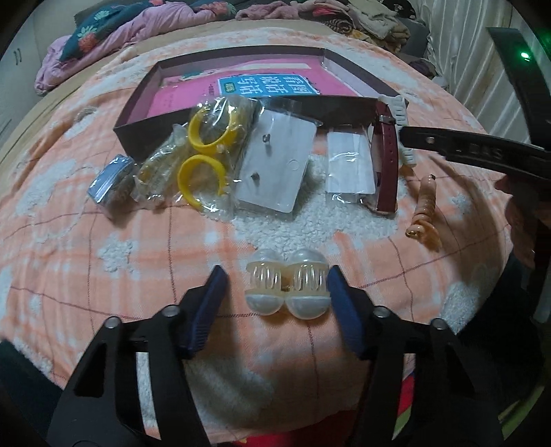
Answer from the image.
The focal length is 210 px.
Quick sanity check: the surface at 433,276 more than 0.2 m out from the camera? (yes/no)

no

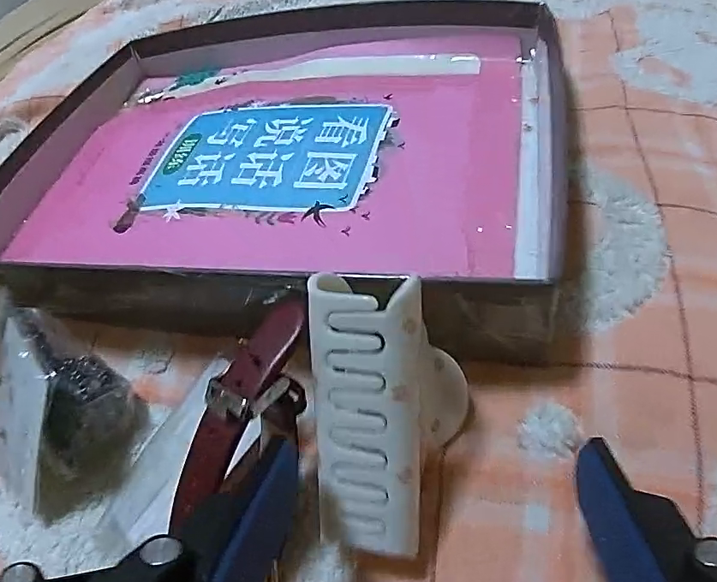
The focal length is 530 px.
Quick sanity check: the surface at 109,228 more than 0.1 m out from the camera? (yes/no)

yes

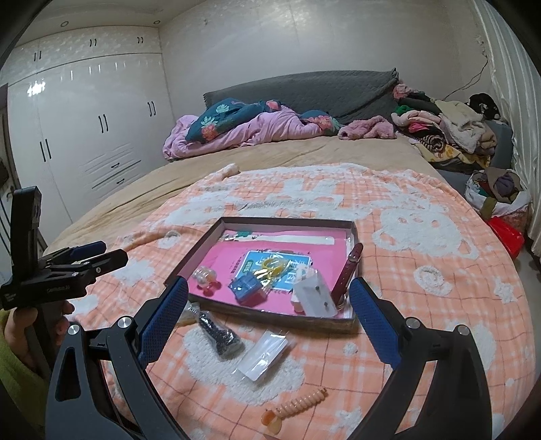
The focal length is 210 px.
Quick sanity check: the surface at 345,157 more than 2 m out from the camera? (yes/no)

no

